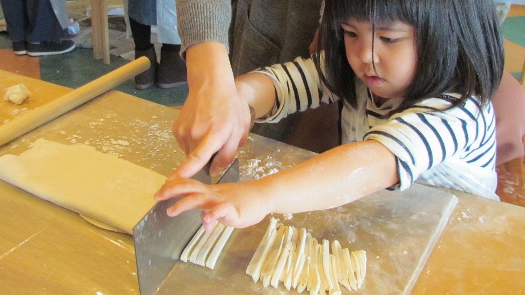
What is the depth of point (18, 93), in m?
1.020
